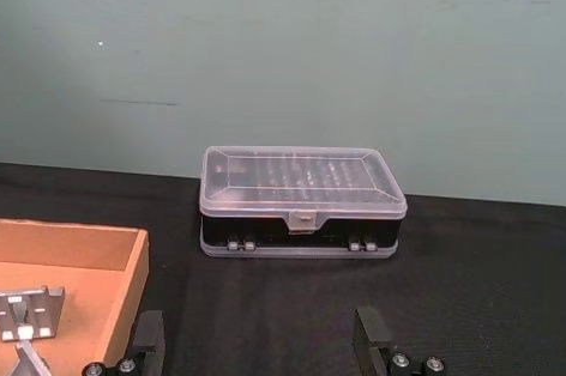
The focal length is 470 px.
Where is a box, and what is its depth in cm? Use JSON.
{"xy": [274, 201], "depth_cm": 34.8}
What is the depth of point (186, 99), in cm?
71.7
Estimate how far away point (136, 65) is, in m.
0.696
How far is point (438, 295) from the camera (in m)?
0.342
